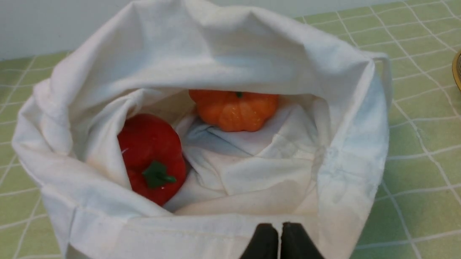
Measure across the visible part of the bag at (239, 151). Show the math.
Real size ≈ 19.6 cm
Edge pixels: (15, 151), (387, 151)
Size in the image = 387 - 15 = 372 px
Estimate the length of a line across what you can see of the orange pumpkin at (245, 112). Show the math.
Real size ≈ 6.1 cm
Edge pixels: (196, 109), (275, 114)
Size in the image = √((275 - 196)² + (114 - 109)²) = 79 px
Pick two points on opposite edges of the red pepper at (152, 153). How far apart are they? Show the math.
Real size ≈ 7.1 cm
Edge pixels: (141, 113), (166, 202)
Size in the image = √((166 - 141)² + (202 - 113)²) = 92 px
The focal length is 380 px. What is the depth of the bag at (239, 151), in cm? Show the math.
Depth = focal length × real size / size in the image = 380 × 19.6 / 372 = 20.0 cm
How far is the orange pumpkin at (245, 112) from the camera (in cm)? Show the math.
Depth = focal length × real size / size in the image = 380 × 6.1 / 79 = 29.3 cm
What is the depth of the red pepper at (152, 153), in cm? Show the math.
Depth = focal length × real size / size in the image = 380 × 7.1 / 92 = 29.3 cm
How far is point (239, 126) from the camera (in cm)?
29.3
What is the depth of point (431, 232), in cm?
26.4
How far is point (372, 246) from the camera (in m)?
0.259
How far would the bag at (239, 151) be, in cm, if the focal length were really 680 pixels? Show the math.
Depth = focal length × real size / size in the image = 680 × 19.6 / 372 = 35.8 cm
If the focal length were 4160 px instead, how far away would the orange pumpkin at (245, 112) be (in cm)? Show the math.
Depth = focal length × real size / size in the image = 4160 × 6.1 / 79 = 321.2 cm
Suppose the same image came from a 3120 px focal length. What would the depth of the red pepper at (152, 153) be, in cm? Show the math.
Depth = focal length × real size / size in the image = 3120 × 7.1 / 92 = 240.8 cm
